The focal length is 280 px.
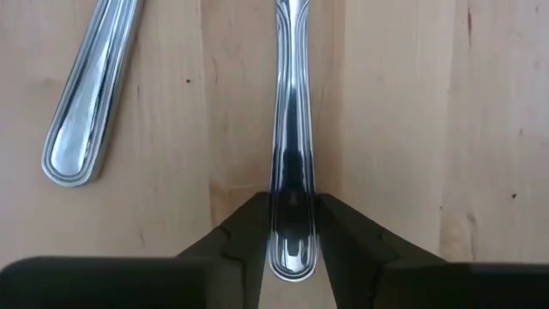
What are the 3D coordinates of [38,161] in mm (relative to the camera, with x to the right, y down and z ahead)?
(-72, 2, 86)

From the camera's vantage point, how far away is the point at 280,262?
0.312 feet

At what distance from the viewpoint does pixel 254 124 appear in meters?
0.09

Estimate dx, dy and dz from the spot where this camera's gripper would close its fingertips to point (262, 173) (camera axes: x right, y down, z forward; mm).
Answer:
(-14, -13, -17)

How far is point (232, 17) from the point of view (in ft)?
0.27

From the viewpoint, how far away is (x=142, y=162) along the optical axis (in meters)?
0.09

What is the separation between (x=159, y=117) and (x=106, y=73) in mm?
19

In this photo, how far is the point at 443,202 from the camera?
0.10 meters

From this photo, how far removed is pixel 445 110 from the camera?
0.09 meters

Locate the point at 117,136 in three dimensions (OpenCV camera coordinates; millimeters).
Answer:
(-48, -6, 86)

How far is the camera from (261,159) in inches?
3.55

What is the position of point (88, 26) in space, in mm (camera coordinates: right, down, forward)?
(-53, -37, 80)

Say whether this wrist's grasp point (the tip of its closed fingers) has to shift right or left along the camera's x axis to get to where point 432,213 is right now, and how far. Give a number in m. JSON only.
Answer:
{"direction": "right", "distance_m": 0.046}

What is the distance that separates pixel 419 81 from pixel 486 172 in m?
0.04

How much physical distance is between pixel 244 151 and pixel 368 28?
5.3 cm

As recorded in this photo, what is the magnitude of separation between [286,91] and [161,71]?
38 millimetres

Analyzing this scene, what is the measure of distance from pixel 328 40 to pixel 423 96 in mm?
36

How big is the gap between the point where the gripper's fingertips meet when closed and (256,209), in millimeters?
29

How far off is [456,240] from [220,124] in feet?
0.31

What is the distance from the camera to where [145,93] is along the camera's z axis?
0.276 ft

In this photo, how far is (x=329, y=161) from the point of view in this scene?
9.2cm

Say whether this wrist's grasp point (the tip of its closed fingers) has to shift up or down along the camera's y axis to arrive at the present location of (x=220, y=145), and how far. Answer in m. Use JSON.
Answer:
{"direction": "up", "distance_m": 0.022}
